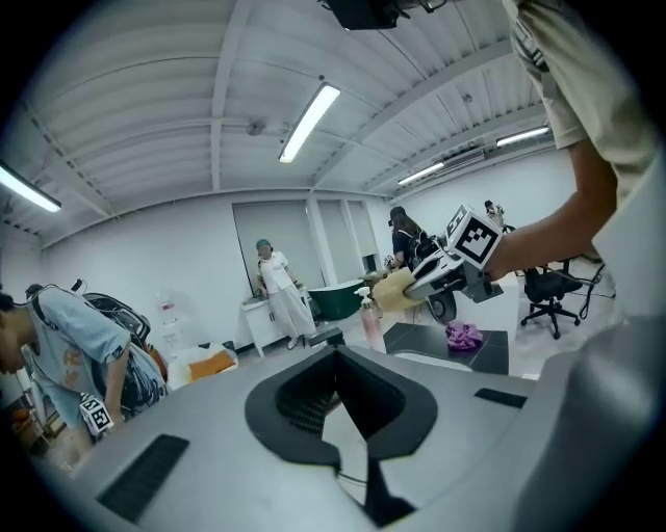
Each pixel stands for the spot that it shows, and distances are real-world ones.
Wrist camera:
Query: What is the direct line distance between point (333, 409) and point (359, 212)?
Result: 4.54 metres.
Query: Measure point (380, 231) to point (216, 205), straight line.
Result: 4.21 metres.
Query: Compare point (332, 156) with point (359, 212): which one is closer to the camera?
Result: Point (332, 156).
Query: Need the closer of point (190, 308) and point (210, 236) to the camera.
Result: Point (190, 308).
